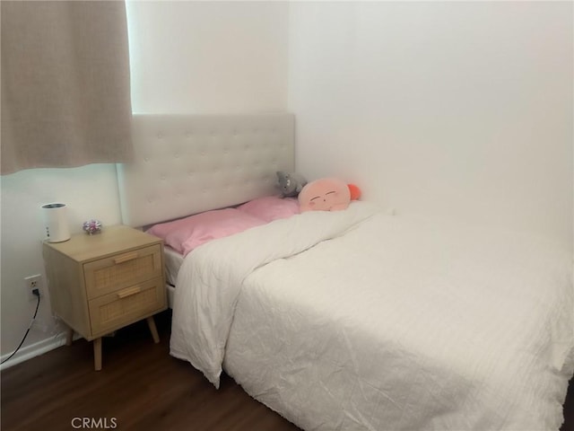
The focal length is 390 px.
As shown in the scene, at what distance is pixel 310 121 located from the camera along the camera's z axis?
288cm

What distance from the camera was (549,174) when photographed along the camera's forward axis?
2.01 m

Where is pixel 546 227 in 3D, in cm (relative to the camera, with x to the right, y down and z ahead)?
(139, 6, 207)

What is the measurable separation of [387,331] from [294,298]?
373 millimetres

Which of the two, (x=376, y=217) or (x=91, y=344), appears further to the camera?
(x=376, y=217)

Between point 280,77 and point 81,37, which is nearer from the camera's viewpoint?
point 81,37

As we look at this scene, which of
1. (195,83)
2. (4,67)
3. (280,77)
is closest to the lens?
(4,67)

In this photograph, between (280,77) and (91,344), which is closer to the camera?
(91,344)

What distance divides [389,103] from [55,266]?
6.85 feet

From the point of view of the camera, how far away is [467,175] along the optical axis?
225 centimetres

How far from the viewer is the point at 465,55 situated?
2148mm

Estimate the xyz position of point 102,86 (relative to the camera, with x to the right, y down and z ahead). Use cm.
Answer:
(-85, -59, 177)

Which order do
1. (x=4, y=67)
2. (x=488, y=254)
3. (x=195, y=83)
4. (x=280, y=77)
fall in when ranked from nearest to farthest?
(x=4, y=67), (x=488, y=254), (x=195, y=83), (x=280, y=77)

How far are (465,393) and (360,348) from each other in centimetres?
33

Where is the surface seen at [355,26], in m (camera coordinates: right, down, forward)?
(0.45, -1.23, 2.53)

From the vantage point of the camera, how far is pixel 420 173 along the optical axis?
8.00 feet

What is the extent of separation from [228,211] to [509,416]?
182cm

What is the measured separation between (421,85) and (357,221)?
0.90 metres

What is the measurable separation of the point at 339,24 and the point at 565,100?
4.66 feet

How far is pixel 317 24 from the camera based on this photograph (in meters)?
2.71

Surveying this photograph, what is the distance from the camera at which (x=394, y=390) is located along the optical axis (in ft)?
4.00

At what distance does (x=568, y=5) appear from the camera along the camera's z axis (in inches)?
72.5

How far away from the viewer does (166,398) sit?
167cm
